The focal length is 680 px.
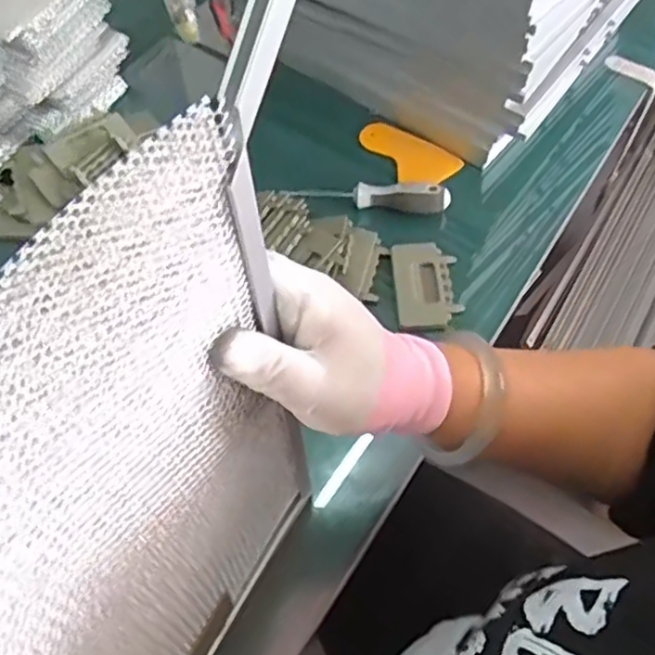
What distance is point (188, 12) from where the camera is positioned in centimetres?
30.5

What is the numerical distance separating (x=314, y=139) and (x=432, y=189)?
24.9cm

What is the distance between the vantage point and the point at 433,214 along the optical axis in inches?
25.34

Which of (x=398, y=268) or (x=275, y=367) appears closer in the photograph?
(x=275, y=367)

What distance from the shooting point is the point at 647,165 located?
2.846 ft

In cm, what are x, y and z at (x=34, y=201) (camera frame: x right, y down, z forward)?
(-26.9, -11.5, 62.4)

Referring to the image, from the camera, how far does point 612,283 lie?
0.926m

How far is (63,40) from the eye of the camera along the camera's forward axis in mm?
653

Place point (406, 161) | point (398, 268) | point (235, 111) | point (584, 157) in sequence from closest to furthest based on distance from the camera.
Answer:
1. point (235, 111)
2. point (398, 268)
3. point (406, 161)
4. point (584, 157)

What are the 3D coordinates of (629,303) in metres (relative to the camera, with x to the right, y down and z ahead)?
(0.410, -0.032, 0.924)

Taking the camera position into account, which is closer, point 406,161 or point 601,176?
point 406,161

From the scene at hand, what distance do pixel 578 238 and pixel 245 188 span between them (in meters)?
0.723

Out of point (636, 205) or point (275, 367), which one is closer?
point (275, 367)

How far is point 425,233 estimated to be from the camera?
25.95 inches

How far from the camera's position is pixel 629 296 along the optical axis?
0.922 meters

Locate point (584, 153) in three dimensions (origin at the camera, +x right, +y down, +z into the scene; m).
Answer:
(0.307, -0.208, 0.816)

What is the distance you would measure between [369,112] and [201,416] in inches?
20.46

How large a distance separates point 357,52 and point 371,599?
50.8 cm

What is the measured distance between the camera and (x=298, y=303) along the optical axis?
0.299m

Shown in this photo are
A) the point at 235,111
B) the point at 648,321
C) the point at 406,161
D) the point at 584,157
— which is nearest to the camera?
the point at 235,111

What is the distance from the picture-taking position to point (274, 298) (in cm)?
29.8

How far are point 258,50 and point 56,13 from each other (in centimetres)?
51.8

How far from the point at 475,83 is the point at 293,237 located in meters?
0.208
